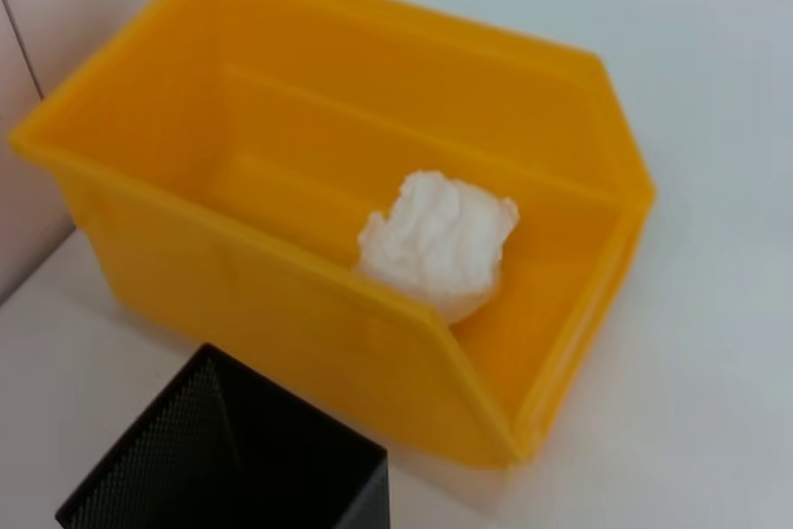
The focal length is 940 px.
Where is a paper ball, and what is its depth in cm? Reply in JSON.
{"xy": [438, 246], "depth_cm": 38.3}
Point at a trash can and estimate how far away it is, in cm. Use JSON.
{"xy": [269, 139], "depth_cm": 47.4}
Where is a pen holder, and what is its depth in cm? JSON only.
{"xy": [245, 511], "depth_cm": 36.2}
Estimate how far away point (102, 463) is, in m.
0.280
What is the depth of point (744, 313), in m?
0.410
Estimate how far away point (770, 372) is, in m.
0.391
